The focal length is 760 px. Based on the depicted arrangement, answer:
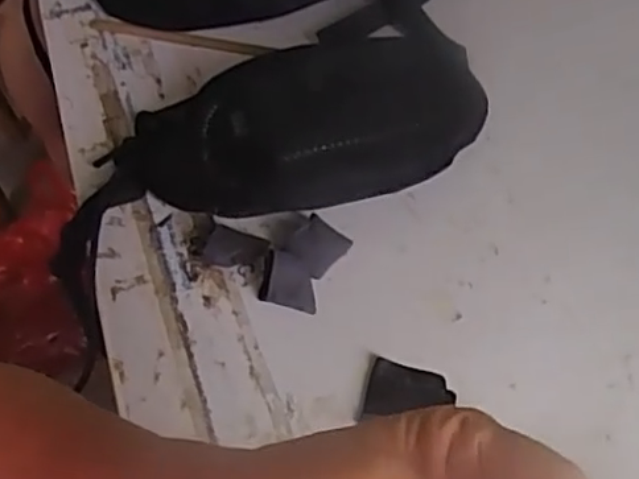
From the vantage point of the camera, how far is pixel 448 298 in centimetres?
52.8

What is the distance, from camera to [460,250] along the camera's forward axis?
0.551 metres

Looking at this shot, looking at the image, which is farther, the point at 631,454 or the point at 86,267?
the point at 86,267

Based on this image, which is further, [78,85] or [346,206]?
[78,85]

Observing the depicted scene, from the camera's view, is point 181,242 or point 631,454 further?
point 181,242

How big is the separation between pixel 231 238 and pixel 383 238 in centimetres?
11.2

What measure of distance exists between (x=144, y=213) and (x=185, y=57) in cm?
19.6

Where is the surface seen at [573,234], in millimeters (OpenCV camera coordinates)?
(184, -4, 555)

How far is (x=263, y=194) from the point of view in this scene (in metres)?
0.570

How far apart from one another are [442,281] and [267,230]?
0.134 m

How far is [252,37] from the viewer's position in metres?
0.740

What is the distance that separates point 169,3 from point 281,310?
0.392 m

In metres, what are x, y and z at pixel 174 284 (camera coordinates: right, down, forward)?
(-0.103, 0.032, 0.539)

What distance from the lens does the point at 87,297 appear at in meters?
0.539

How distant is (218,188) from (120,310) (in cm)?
12.4

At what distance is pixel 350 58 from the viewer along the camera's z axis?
23.58 inches

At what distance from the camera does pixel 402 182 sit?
0.575 metres

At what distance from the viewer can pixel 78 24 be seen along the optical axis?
756 millimetres

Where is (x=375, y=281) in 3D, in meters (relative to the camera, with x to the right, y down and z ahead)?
(0.040, 0.030, 0.538)

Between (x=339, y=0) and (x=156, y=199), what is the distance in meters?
0.295

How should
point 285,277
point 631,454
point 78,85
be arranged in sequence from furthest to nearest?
point 78,85
point 285,277
point 631,454

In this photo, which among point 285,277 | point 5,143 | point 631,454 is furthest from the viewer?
point 5,143

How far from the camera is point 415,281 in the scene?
1.756 feet
